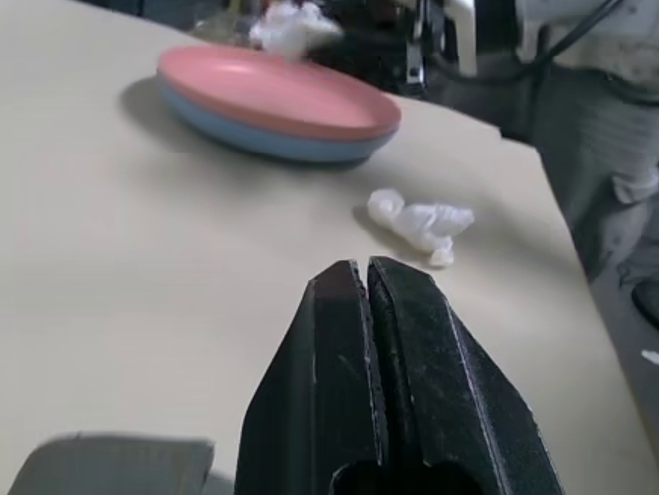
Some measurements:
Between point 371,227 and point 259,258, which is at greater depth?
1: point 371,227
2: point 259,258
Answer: 1
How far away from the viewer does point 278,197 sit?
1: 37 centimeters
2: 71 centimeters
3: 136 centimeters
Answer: 1
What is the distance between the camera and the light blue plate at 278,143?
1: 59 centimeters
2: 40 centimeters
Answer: 2
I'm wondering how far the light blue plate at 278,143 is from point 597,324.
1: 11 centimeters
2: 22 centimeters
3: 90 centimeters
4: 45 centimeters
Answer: 2
